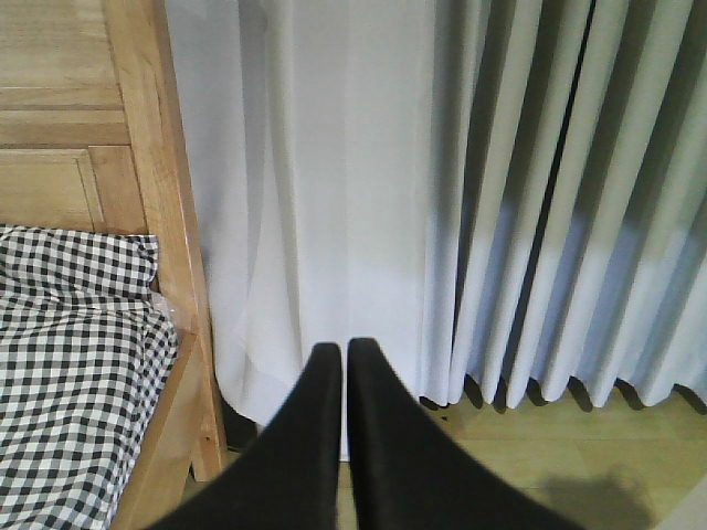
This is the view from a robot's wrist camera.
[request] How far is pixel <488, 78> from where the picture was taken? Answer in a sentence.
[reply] I'd estimate 0.977 m.
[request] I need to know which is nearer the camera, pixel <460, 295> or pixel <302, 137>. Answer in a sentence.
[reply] That's pixel <302, 137>.
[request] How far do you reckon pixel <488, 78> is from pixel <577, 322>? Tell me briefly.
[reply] Roughly 0.589 m.
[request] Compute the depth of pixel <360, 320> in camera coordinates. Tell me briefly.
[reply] Maybe 1.042 m.
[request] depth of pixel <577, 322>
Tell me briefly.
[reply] Maybe 1.221 m.
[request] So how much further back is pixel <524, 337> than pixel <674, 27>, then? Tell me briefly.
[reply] About 0.300 m.
